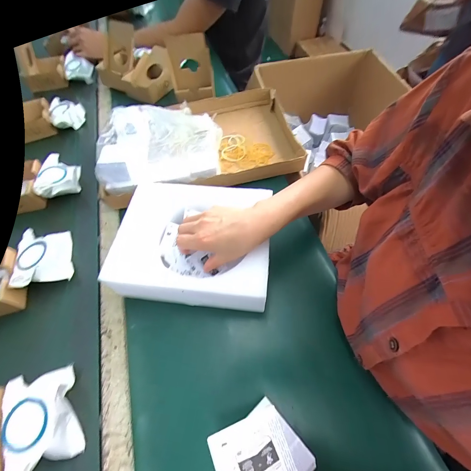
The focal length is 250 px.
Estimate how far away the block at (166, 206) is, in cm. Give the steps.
Opposite edges: (103, 262), (269, 262)
True size: about 26.8 cm
Size in the image = 269 - 103 = 166 px
Depth = focal length * true size / size in the image = 250 * 26.8 / 166 = 40.4 cm
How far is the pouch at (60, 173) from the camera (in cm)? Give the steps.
Opposite edges: (33, 186), (81, 186)
True size: about 10.4 cm
Size in the image = 81 - 33 = 48 px
Depth = focal length * true size / size in the image = 250 * 10.4 / 48 = 54.2 cm
